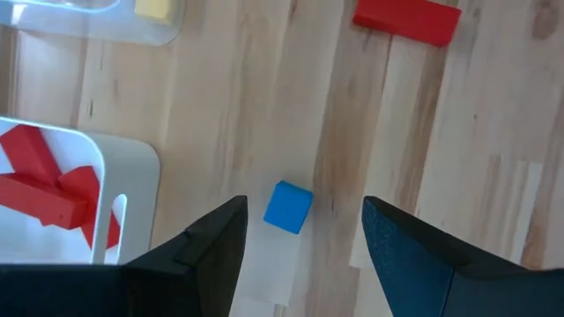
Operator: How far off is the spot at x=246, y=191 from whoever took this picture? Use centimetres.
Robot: 25.1 centimetres
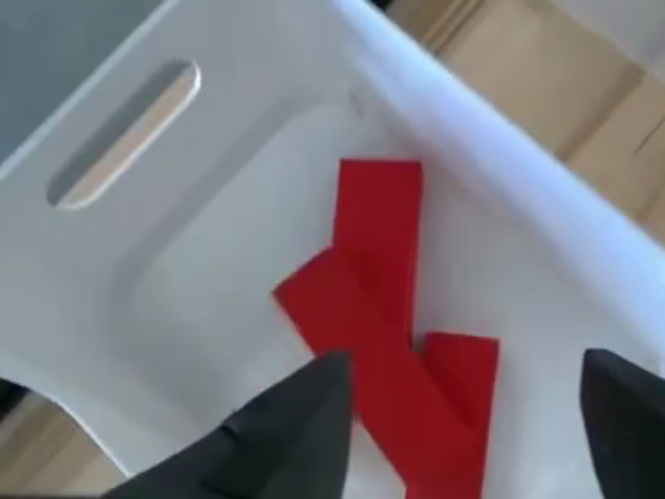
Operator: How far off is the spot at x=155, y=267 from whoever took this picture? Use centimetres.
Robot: 24.5 centimetres
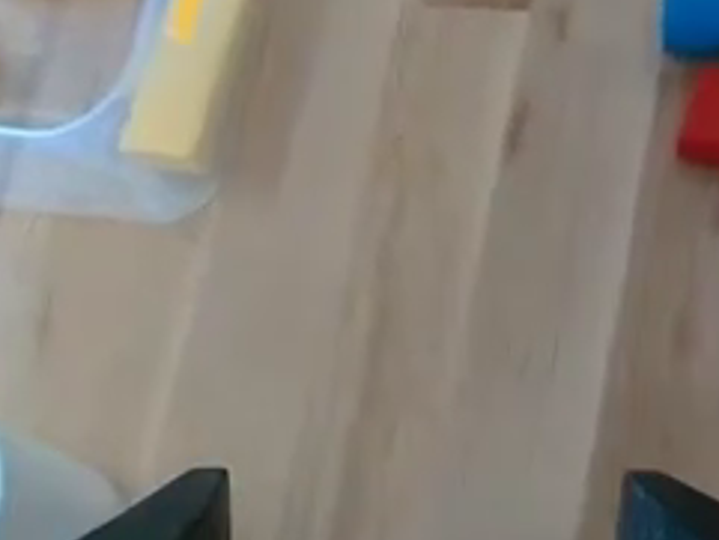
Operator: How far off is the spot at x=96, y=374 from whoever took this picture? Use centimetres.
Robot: 32.6 centimetres
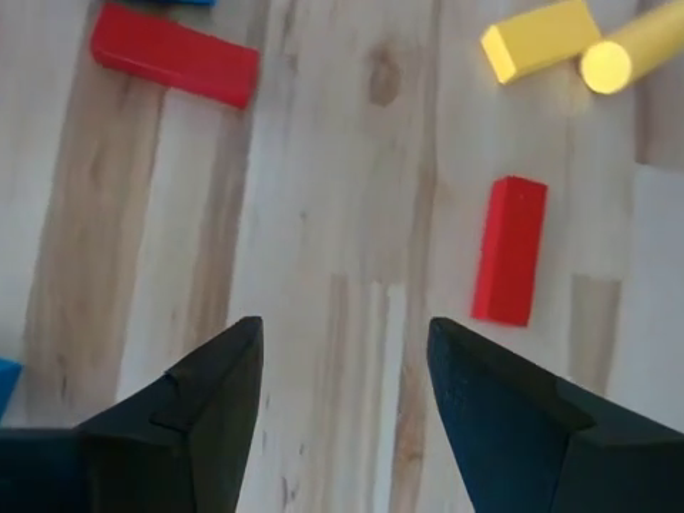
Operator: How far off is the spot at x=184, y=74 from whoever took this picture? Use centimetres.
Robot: 21.4 centimetres
